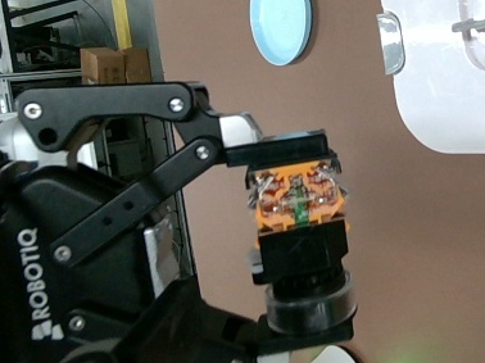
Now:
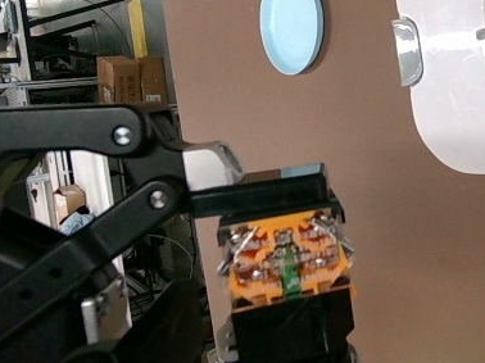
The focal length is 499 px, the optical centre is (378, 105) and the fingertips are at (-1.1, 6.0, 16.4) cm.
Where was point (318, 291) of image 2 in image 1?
[322, 221]
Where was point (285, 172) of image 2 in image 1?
[295, 134]
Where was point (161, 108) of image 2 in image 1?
[200, 85]
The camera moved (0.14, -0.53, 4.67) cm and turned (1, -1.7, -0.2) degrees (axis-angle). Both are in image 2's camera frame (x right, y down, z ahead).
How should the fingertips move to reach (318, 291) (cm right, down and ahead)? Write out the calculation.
In image 1: (322, 221)
Lens distortion: small
Corrected for the turn = (322, 221) rotated by (-1, 1.7, 0.2) degrees = (336, 230)
Disparity in y = 230 - 291 = -61 px
Pixels from centre = 230 - 105 = 125 px
Depth = (focal length · move down - pixels from centre · move ahead) / disparity = (499 · (-0.53) - 125 · 4.67) / (-61) = (-264.47 - 583.75) / (-61) = -848.22 / (-61) = 13.9 cm
Right of the camera = (x - centre x) · depth / focal length = (318 - 378) · 13.9 / 499 = -1.7 cm
Down from the camera = (y - centre y) · depth / focal length = (291 - 105) · 13.9 / 499 = 5.2 cm
From the fingertips = (right, down, depth) - fingertips = (-1.7, 5.2, 13.9) - (-1.1, 6.0, 16.4) = (-0.6, -0.8, -2.5) cm
Is that point where the fingertips would close? maybe
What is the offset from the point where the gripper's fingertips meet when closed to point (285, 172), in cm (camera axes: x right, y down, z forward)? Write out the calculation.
In image 1: (295, 134)
Lens distortion: small
Corrected for the turn = (295, 134) rotated by (-1, 1.7, 0.2) degrees = (310, 142)
Disparity in y = 142 - 172 = -30 px
Pixels from centre = 142 - 105 = 37 px
Depth = (focal length · move down - pixels from centre · move ahead) / disparity = (499 · (-0.53) - 37 · 4.67) / (-30) = (-264.47 - 172.79) / (-30) = -437.26 / (-30) = 14.6 cm
Right of the camera = (x - centre x) · depth / focal length = (285 - 378) · 14.6 / 499 = -2.7 cm
Down from the camera = (y - centre y) · depth / focal length = (172 - 105) · 14.6 / 499 = 2.0 cm
From the fingertips = (right, down, depth) - fingertips = (-2.7, 2.0, 14.6) - (-1.1, 6.0, 16.4) = (-1.6, -4.0, -1.8) cm
Is that point where the fingertips would close? no
